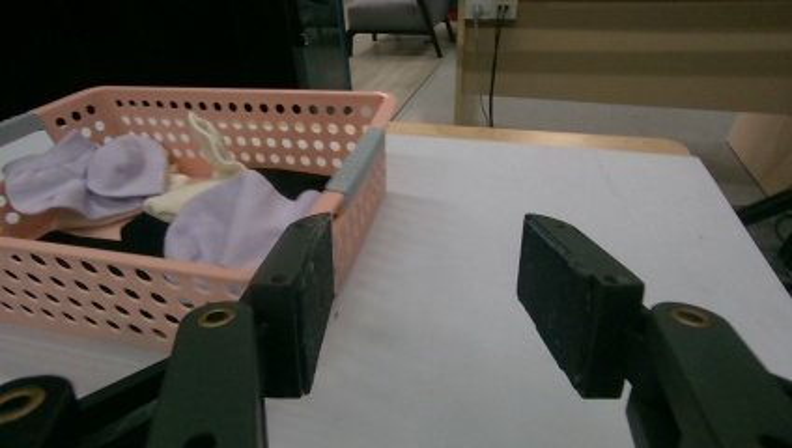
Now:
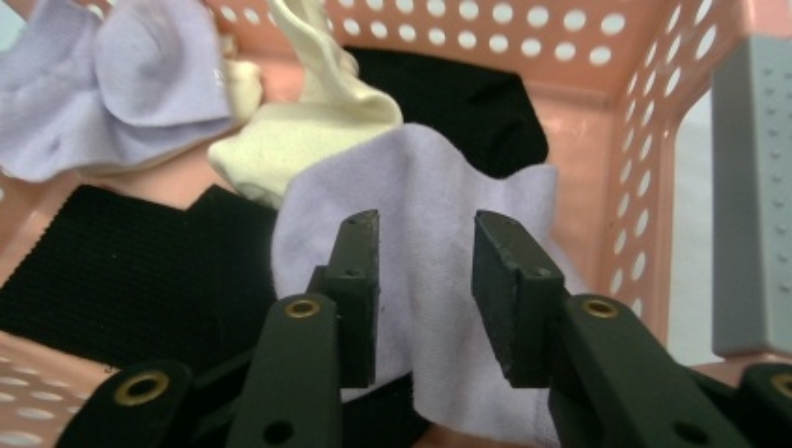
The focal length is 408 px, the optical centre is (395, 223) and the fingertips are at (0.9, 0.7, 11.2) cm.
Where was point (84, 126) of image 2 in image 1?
[72, 191]
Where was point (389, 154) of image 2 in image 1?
[236, 184]
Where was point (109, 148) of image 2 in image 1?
[82, 205]
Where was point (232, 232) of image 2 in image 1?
[145, 235]
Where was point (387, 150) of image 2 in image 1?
[235, 182]
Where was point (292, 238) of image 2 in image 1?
[180, 226]
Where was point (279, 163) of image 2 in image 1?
[182, 198]
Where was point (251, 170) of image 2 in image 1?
[167, 204]
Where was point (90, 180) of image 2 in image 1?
[61, 229]
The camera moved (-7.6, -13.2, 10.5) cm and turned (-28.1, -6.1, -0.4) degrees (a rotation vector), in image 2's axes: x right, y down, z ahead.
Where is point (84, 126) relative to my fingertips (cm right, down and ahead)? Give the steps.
Match in image 1: (72, 191)
Lens distortion: small
Without the rotation = (72, 191) rotated by (28.1, 6.1, 0.4) degrees = (91, -28)
Shift in y = -28 − 126 = -154 px
Pixels from centre = -28 − 223 = -251 px
Depth = (focal length × move down − pixels from centre × move ahead) / shift = (408 × (-13.2) − (-251) × 10.5) / (-154) = (-5385.6 − (-2635.5)) / (-154) = -2750.1 / (-154) = 17.9 cm
Right of the camera ≈ -13.8 cm
Down from the camera ≈ -4.3 cm
Offset = (right, down, depth) − fingertips = (-13.8, -4.3, 17.9) − (0.9, 0.7, 11.2) = (-14.7, -5.0, 6.7) cm
Between the fingers? no
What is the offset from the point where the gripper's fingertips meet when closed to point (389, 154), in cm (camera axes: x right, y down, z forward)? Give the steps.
Match in image 1: (236, 184)
Lens distortion: small
Without the rotation = (236, 184) rotated by (28.1, 6.1, 0.4) degrees = (261, -42)
Shift in y = -42 − 154 = -196 px
Pixels from centre = -42 − 223 = -265 px
Depth = (focal length × move down − pixels from centre × move ahead) / shift = (408 × (-13.2) − (-265) × 10.5) / (-196) = (-5385.6 − (-2782.5)) / (-196) = -2603.1 / (-196) = 13.3 cm
Right of the camera = (x − centre x) × depth / focal length = (389 − 395) × 13.3 / 408 = -0.2 cm
Down from the camera = (y − centre y) × depth / focal length = (154 − 223) × 13.3 / 408 = -2.2 cm
Offset = (right, down, depth) − fingertips = (-0.2, -2.2, 13.3) − (0.9, 0.7, 11.2) = (-1.1, -2.9, 2.1) cm
Between the fingers? no
